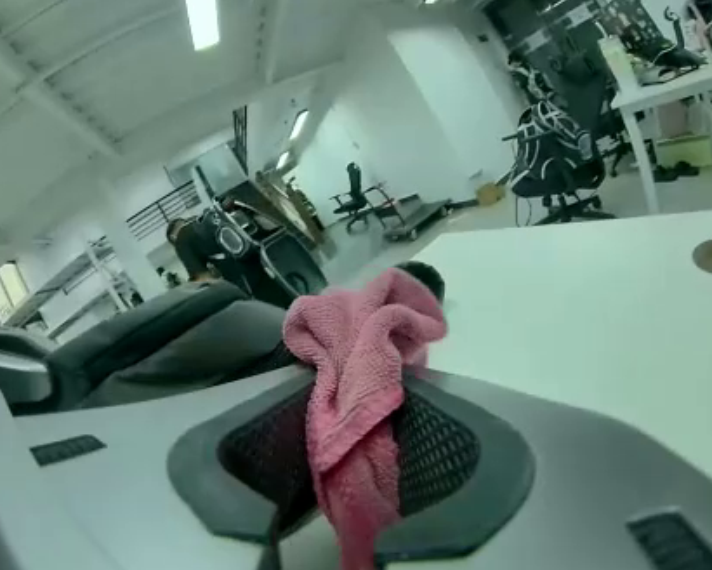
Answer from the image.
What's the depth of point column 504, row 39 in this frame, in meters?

2.954 m

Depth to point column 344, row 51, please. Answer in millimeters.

2873 mm

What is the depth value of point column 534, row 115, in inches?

44.6 in

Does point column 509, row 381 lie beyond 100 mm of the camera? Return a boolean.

true

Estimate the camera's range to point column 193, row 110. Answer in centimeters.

246.1 cm

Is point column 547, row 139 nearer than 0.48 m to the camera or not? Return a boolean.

false

